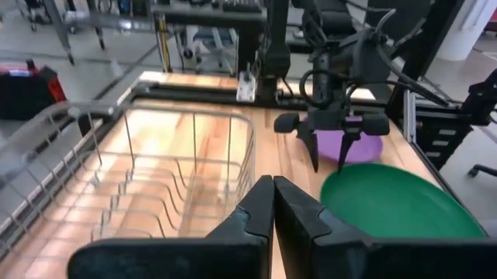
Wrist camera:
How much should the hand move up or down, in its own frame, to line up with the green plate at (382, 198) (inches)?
7.9 inches down.
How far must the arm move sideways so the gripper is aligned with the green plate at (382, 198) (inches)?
9.1 inches right.
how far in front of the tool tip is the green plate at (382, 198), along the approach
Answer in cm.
30.2 centimeters.
